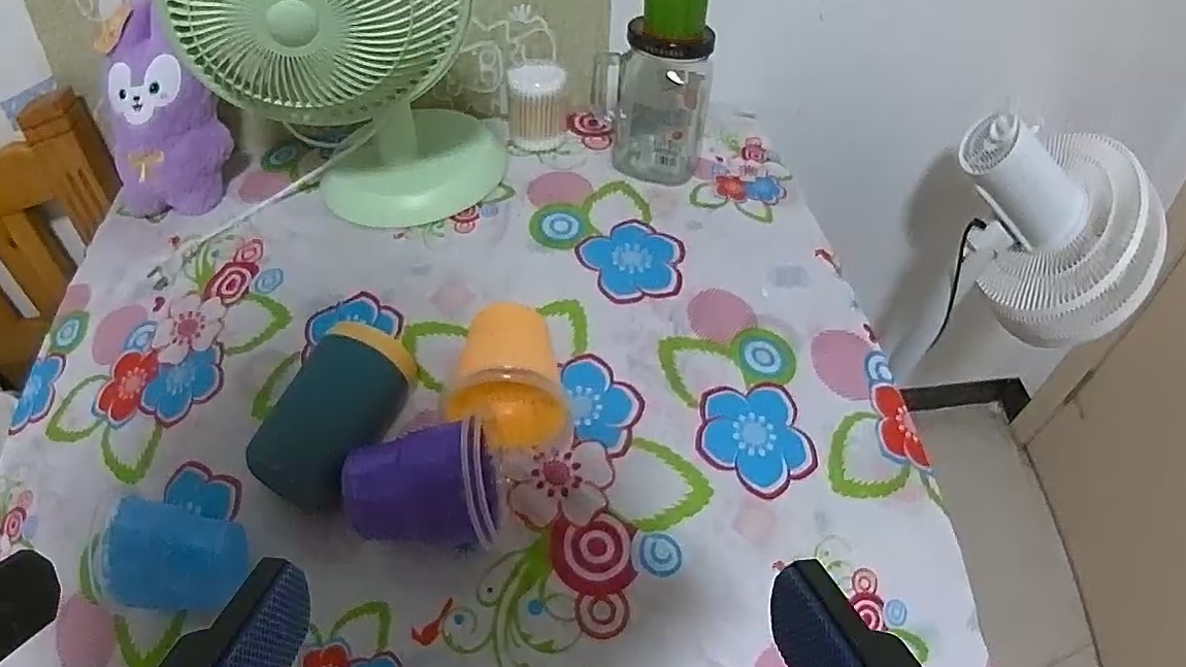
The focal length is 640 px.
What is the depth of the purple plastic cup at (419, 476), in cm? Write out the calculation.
Physical size ≈ 5.9 cm
Edges: (419, 429), (419, 542)
Size in pixels = 542 - 429 = 113 px
Depth = focal length · physical size / size in pixels = 640 · 5.9 / 113 = 33.4 cm
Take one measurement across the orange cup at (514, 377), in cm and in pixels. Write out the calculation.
Physical size ≈ 6.6 cm
Edges: (459, 357), (565, 397)
Size in pixels = √((565 - 459)² + (397 - 357)²) = 113 px
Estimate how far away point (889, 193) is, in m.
0.731
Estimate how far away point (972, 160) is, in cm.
55.0
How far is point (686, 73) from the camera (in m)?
0.454
